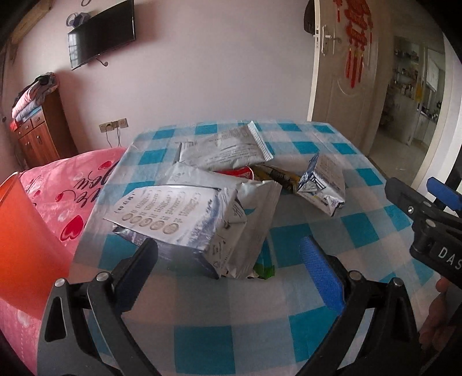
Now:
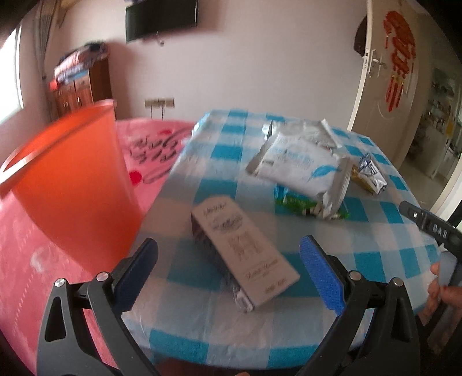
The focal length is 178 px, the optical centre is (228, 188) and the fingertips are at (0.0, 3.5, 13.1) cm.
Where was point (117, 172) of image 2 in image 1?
[36, 237]
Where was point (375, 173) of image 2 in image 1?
[323, 188]
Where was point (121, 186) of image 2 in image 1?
[45, 249]
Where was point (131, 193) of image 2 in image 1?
[60, 251]
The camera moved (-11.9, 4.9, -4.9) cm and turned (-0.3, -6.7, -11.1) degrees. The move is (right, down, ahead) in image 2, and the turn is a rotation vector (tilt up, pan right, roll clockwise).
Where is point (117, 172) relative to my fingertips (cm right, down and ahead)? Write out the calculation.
In image 1: (36, 237)
Lens distortion: too large to triangulate
Estimated depth ≈ 21.0 cm
Right of the camera ≈ -15.3 cm
Down from the camera ≈ -2.2 cm
Offset = (right, down, depth) - fingertips = (-15.3, -2.2, 21.0) - (0.0, 3.5, 13.1) = (-15.3, -5.7, 7.9) cm
Would closing now pinch that exact spot? no
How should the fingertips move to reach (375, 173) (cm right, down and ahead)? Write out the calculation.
In image 1: (323, 188)
Lens distortion: too large to triangulate
Estimated depth ≈ 22.1 cm
Right of the camera ≈ 24.6 cm
Down from the camera ≈ -2.6 cm
Offset = (right, down, depth) - fingertips = (24.6, -2.6, 22.1) - (0.0, 3.5, 13.1) = (24.6, -6.1, 9.0) cm
Would closing now pinch that exact spot? no
